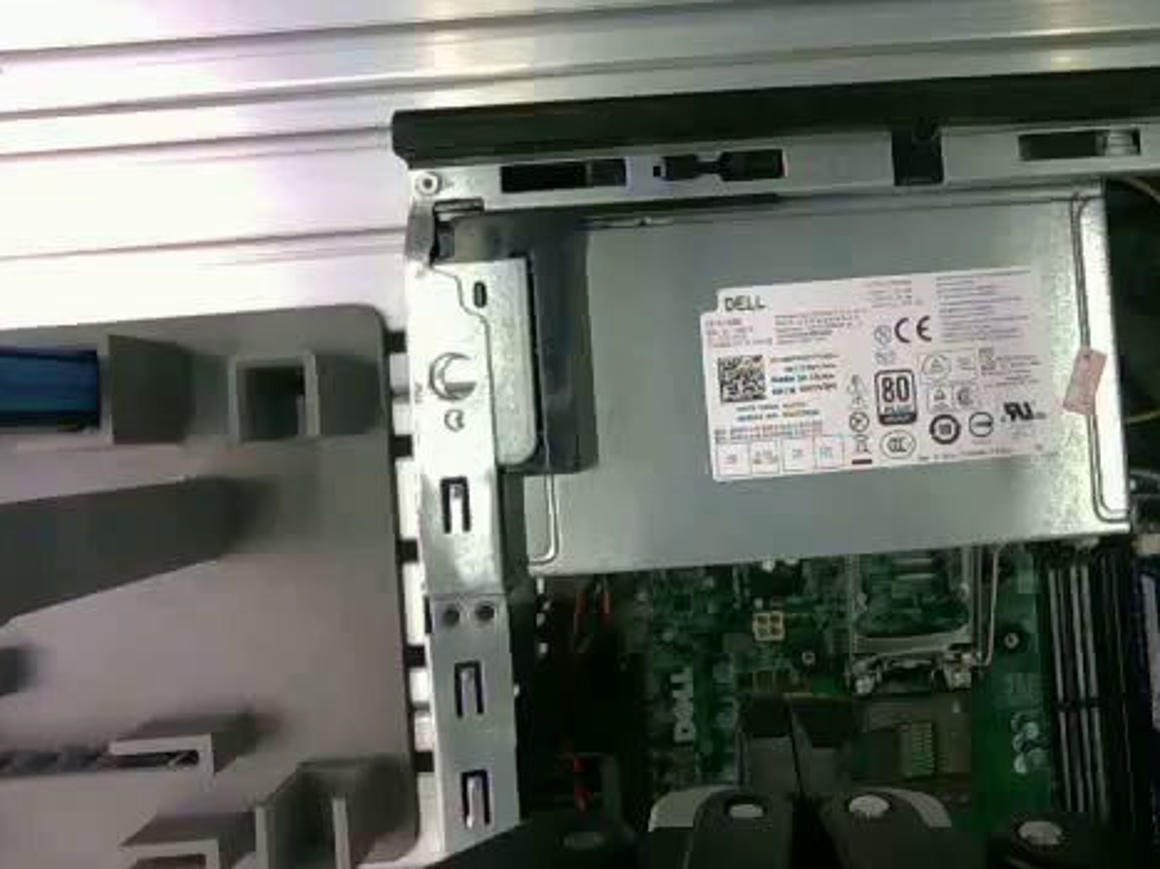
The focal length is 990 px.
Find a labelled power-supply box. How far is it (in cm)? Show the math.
Location: (858, 371)
Endpoints: (803, 201), (827, 550)
Apparent span = sqrt((827 - 803)^2 + (550 - 201)^2) = 350 px
Real span: about 7.8 cm
Distance = focal length * real span / apparent span = 990 * 7.8 / 350 = 22.1 cm
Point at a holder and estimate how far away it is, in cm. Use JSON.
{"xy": [185, 579], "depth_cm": 36.2}
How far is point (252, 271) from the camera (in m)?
0.38
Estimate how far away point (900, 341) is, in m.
0.22
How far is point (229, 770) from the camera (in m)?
0.36
